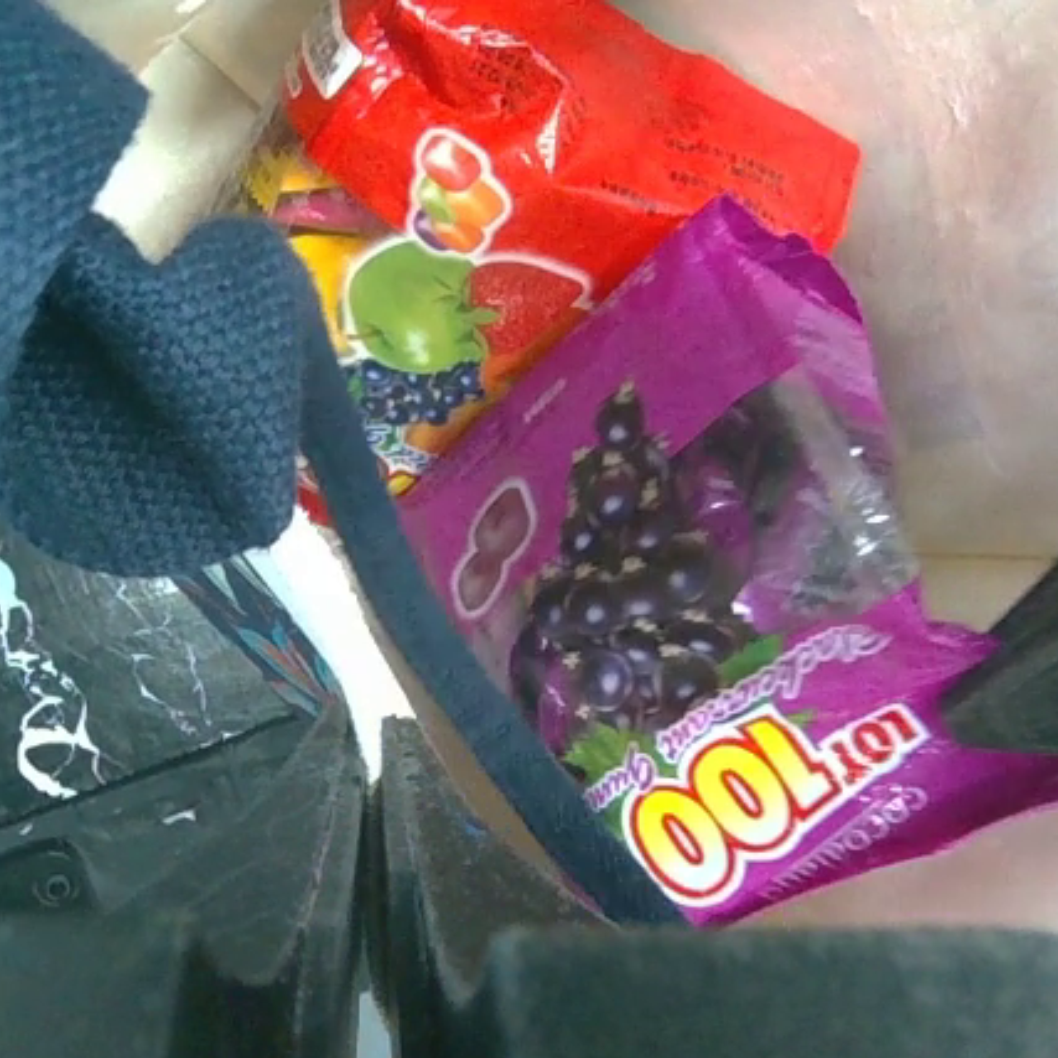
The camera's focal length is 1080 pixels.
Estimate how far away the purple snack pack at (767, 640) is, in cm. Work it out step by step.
Actual span ≈ 14.2 cm
Edges: (574, 332), (905, 858)
Span in pixels = √((905 − 574)² + (858 − 332)²) = 621 px
Depth = focal length × actual span ÷ span in pixels = 1080 × 14.2 ÷ 621 = 24.7 cm
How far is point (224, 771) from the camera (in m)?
0.39
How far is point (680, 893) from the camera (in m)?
0.25
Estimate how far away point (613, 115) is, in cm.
24.7
